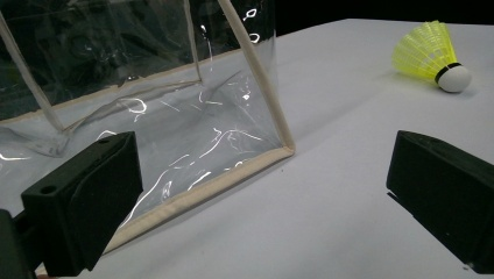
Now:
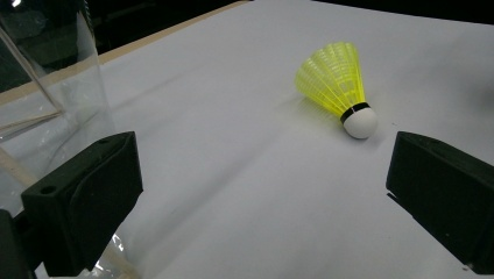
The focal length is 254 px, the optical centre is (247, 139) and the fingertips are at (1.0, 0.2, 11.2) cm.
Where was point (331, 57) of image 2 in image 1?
[428, 31]
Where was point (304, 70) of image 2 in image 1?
[402, 44]
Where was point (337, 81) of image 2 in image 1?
[433, 49]
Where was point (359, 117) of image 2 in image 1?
[453, 72]
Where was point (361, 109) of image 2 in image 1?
[455, 66]
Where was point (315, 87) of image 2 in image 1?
[412, 56]
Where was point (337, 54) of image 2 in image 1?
[433, 29]
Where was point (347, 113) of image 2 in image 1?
[442, 71]
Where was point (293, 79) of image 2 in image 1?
[391, 54]
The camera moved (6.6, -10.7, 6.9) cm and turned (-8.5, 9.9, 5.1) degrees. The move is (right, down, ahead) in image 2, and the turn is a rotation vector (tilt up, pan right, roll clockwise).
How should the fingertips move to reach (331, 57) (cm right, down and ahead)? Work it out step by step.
Same point in image 1: (428, 31)
Lens distortion: small
With the camera's turn undone = (428, 31) rotated by (8.5, -9.9, -5.1) degrees = (368, -17)
Disparity in y = -17 - 57 = -74 px
Pixels from centre = -17 - 139 = -156 px
Depth = (focal length * move down - pixels from centre * move ahead) / disparity = (254 * (-10.7) - (-156) * 6.9) / (-74) = (-2717.8 - (-1076.4)) / (-74) = -1641.4 / (-74) = 22.2 cm
Right of the camera = (x - centre x) * depth / focal length = (331 - 247) * 22.2 / 254 = 7.3 cm
Down from the camera = (y - centre y) * depth / focal length = (57 - 139) * 22.2 / 254 = -7.2 cm
From the fingertips = (right, down, depth) - fingertips = (7.3, -7.2, 22.2) - (1.0, 0.2, 11.2) = (6.3, -7.4, 11.0) cm
Would the fingertips close on that exact spot? no
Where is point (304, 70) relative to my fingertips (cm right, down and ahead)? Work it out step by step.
Same point in image 1: (402, 44)
Lens distortion: small
With the camera's turn undone = (402, 44) rotated by (8.5, -9.9, -5.1) degrees = (345, -3)
Disparity in y = -3 - 70 = -73 px
Pixels from centre = -3 - 139 = -142 px
Depth = (focal length * move down - pixels from centre * move ahead) / disparity = (254 * (-10.7) - (-142) * 6.9) / (-73) = (-2717.8 - (-979.8)) / (-73) = -1738 / (-73) = 23.8 cm
Right of the camera = (x - centre x) * depth / focal length = (304 - 247) * 23.8 / 254 = 5.3 cm
Down from the camera = (y - centre y) * depth / focal length = (70 - 139) * 23.8 / 254 = -6.5 cm
From the fingertips = (right, down, depth) - fingertips = (5.3, -6.5, 23.8) - (1.0, 0.2, 11.2) = (4.3, -6.7, 12.6) cm
Would the fingertips close on that exact spot? no
